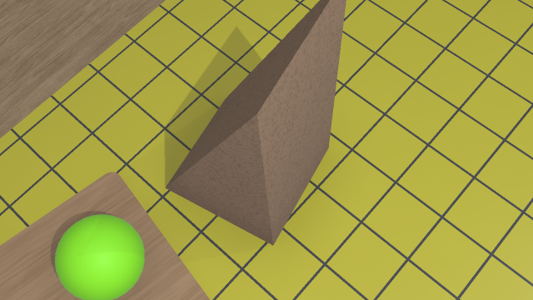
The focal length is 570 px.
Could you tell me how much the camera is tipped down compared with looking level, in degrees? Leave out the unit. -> 64
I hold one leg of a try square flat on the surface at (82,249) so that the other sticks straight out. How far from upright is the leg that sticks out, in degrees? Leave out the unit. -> 8
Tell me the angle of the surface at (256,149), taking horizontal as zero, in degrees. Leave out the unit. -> 90
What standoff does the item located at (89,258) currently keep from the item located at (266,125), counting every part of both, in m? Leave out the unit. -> 0.041
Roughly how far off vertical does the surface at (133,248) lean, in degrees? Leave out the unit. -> 26
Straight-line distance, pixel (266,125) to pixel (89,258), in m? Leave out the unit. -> 0.164
